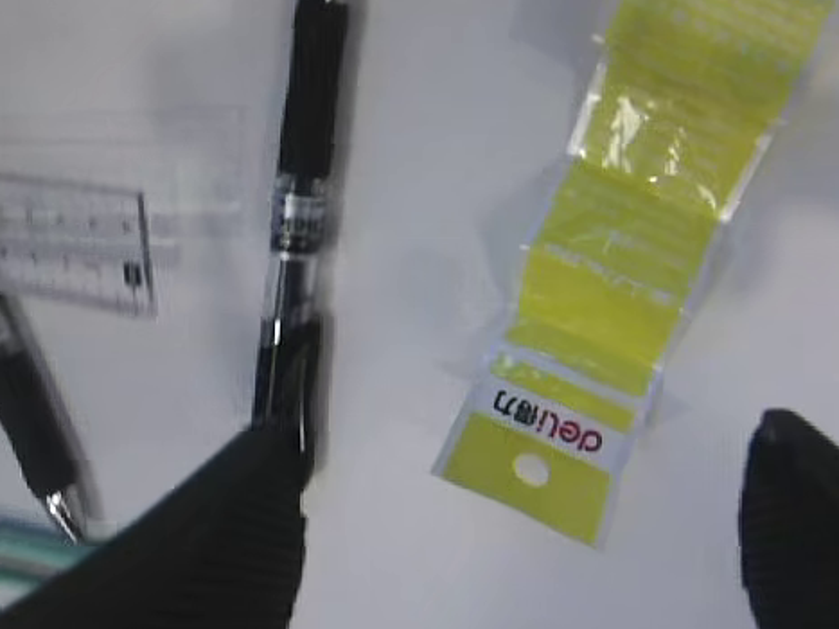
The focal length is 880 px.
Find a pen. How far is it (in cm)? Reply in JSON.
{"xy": [286, 367], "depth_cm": 21.1}
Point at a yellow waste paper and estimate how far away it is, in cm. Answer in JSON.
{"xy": [724, 4], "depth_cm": 15.5}
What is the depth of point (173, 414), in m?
0.234
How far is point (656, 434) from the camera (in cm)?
20.3
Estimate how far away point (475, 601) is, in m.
0.225
